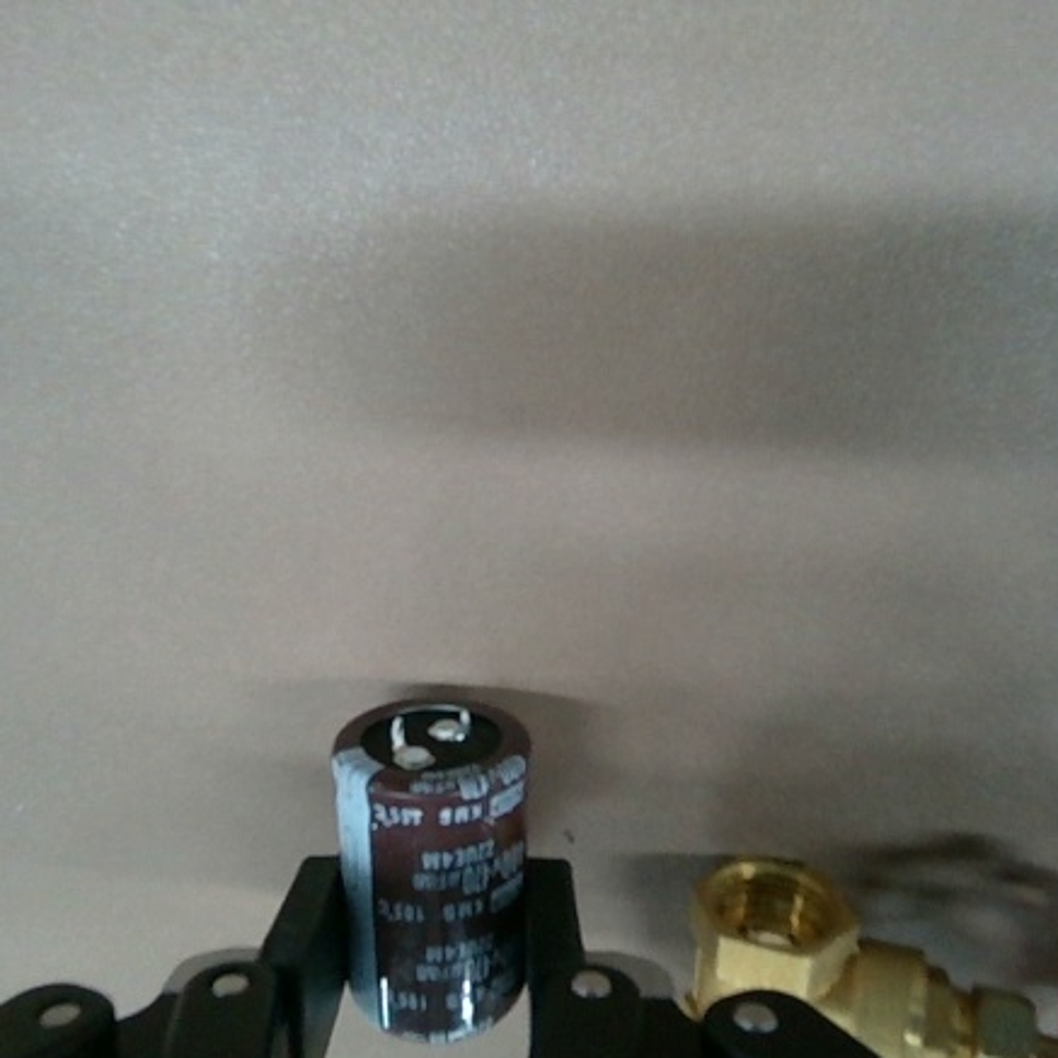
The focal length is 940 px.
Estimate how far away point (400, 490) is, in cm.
15.3
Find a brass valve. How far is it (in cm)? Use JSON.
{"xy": [846, 972], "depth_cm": 14.8}
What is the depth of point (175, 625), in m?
0.167
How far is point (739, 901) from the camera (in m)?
0.158
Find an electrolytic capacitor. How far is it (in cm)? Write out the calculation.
Position in the image: (434, 870)
Edges: (429, 700), (429, 1039)
Span in pixels = 1039 - 700 = 339 px
Physical span: about 5.1 cm
Distance from the camera = focal length * physical span / span in pixels = 940 * 5.1 / 339 = 14.1 cm
